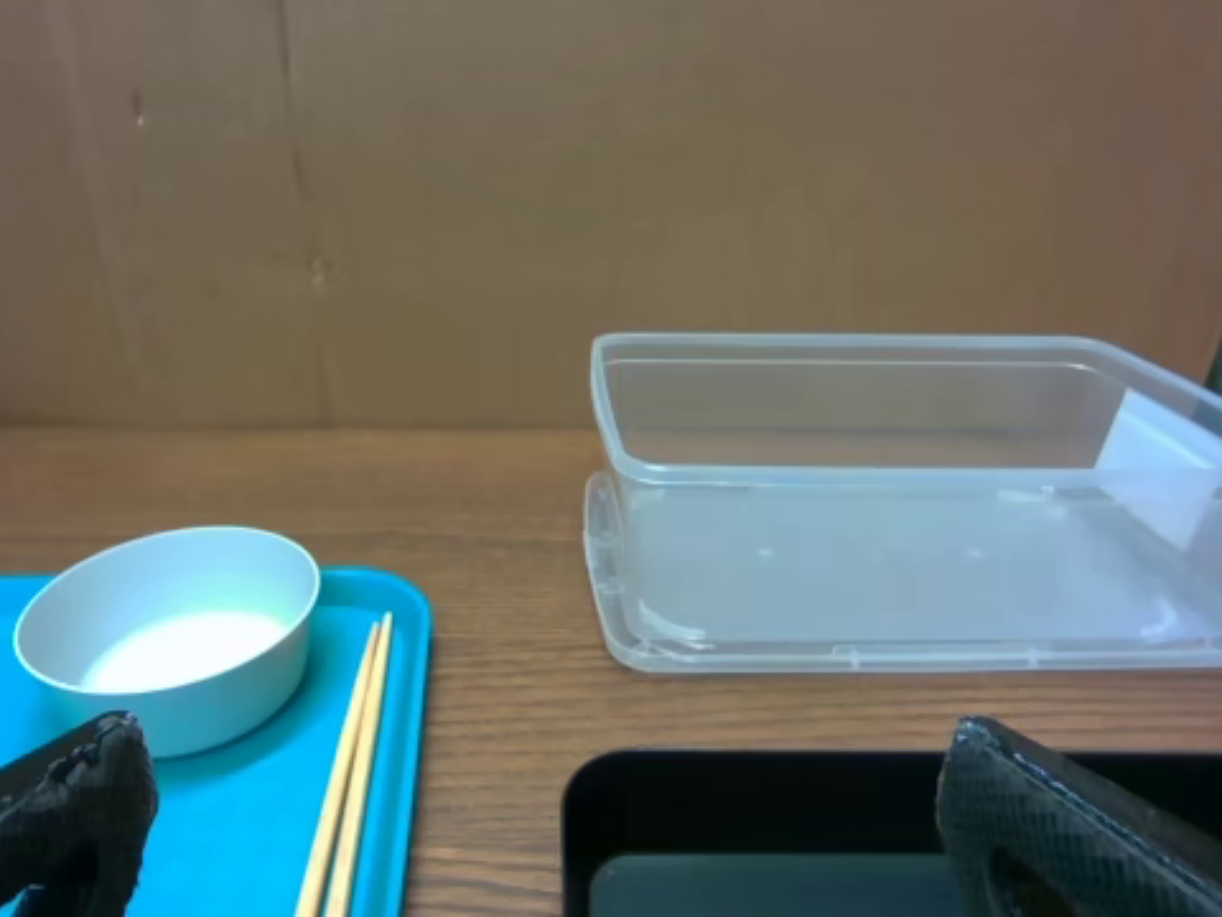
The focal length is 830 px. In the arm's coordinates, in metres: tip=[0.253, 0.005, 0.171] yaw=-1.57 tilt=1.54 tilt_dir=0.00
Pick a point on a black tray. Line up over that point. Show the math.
Black tray: pixel (706, 831)
Where the gripper would land: below the picture
Gap right in the picture ≈ 0.057 m
Gap up in the picture ≈ 0.130 m
Picture right, in the arm's axes = (cos(yaw), sin(yaw)) = (cos(-1.57), sin(-1.57)) = (0.001, -1.000)
Picture up, in the arm's axes = (-sin(yaw), cos(yaw)) = (1.000, 0.001)
Move = gap right · picture right + gap up · picture up = 0.057 · (0.001, -1.000) + 0.130 · (1.000, 0.001) = (0.130, -0.057) m
Goal = tip + move = (0.253, 0.005) + (0.130, -0.057) = (0.383, -0.052) m
Distance to move = √(0.130² + (-0.057)²) = 0.142 m
Lined up before moving (within 0.02 m)? 0.142 ≥ 0.02, so no
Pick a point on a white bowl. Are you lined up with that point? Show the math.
White bowl: pixel (161, 632)
Where the gripper would land: below the picture
Gap right in the picture ≈ -0.184 m
Gap up in the picture ≈ 0.245 m
Picture right, in the arm's axes = (cos(yaw), sin(yaw)) = (cos(-1.57), sin(-1.57)) = (0.001, -1.000)
Picture up, in the arm's axes = (-sin(yaw), cos(yaw)) = (1.000, 0.001)
Move = gap right · picture right + gap up · picture up = -0.184 · (0.001, -1.000) + 0.245 · (1.000, 0.001) = (0.245, 0.184) m
Goal = tip + move = (0.253, 0.005) + (0.245, 0.184) = (0.498, 0.189) m
Distance to move = √(0.245² + 0.184²) = 0.306 m
Lined up (within 0.02 m)? 0.306 ≥ 0.02, so no
